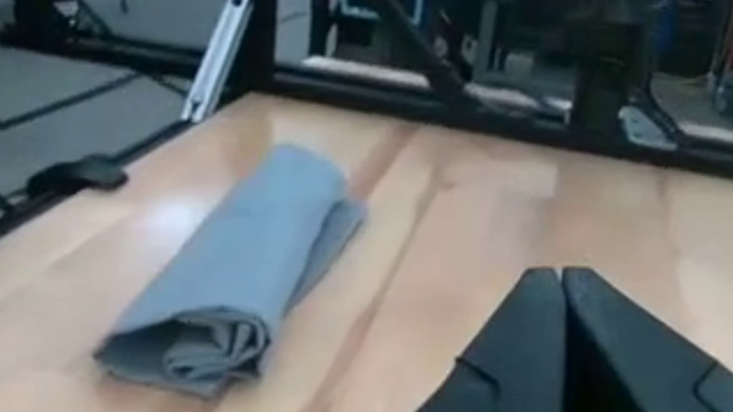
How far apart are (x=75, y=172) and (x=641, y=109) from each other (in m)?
0.507

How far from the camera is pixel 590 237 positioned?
538 mm

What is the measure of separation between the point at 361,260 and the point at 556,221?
0.547 ft

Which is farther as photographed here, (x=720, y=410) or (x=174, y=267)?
(x=174, y=267)

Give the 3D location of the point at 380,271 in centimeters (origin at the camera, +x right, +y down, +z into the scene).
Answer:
(1.0, 4.0, 46.9)

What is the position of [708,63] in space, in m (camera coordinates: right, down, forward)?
(1.615, -0.672, 3.348)

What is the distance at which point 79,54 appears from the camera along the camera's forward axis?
84.5 cm

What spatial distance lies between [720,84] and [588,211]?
2.985 meters

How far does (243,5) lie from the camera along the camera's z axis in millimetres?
738

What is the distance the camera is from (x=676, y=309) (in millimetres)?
454

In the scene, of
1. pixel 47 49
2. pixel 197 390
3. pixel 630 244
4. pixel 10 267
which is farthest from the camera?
pixel 47 49

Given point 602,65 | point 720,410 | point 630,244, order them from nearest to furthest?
point 720,410, point 630,244, point 602,65

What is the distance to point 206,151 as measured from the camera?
2.018 ft

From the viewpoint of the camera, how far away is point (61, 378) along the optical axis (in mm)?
358

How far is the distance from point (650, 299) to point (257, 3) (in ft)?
1.572

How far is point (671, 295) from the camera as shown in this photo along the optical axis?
46.9 cm

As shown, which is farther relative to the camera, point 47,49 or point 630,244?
point 47,49

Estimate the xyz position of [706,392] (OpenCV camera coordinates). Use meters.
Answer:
(0.032, 0.017, 0.067)

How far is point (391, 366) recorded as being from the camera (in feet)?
1.256

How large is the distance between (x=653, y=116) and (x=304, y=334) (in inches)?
18.59

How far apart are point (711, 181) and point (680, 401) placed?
66.5cm

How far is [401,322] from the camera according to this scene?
0.420 m

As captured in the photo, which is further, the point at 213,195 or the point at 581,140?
the point at 581,140
